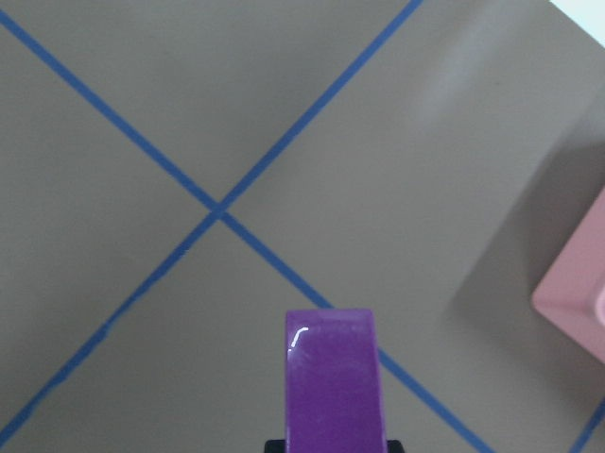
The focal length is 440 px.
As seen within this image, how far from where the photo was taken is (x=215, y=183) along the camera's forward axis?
1.323ft

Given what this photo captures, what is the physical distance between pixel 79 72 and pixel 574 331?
0.512 m

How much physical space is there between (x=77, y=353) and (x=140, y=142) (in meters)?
0.193

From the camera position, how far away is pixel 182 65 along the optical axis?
0.415 m

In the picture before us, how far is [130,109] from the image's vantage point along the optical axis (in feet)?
1.331

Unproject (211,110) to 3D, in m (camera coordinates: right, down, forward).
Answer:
(-0.086, -0.111, 0.411)

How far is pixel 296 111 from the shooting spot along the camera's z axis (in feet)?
1.372

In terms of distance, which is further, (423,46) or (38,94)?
(423,46)

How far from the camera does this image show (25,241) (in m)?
0.383

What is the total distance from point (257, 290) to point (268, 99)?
180mm

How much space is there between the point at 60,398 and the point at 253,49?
0.357 m

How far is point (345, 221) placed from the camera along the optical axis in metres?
0.409

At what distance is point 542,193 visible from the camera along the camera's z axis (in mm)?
428

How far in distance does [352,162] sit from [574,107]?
9.34 inches

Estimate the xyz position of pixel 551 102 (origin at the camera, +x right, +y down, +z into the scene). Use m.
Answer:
(0.250, -0.128, 0.441)

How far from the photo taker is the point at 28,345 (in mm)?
373

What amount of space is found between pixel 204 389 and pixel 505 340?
0.276 m

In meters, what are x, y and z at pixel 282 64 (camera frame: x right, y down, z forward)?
(-0.020, -0.158, 0.423)

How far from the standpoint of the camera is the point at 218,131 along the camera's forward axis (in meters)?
0.410

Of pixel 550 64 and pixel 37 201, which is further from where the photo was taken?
pixel 550 64

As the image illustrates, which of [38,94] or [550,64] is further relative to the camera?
[550,64]
